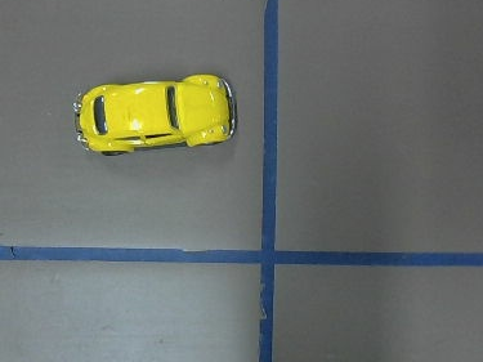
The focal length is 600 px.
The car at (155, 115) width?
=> Somewhere near 43 mm.
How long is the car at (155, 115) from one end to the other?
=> Somewhere around 111 mm.
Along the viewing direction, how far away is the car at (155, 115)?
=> The car at (155, 115) sits about 406 mm away.
